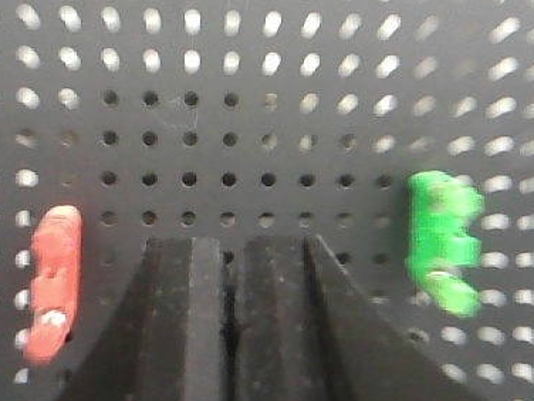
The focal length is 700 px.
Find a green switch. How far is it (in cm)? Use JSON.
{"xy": [445, 241], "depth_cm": 24.8}
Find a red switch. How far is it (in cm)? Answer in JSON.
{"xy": [56, 283], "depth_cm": 24.5}
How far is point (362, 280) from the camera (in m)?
0.279
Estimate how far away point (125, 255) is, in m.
0.274
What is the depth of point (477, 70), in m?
0.283
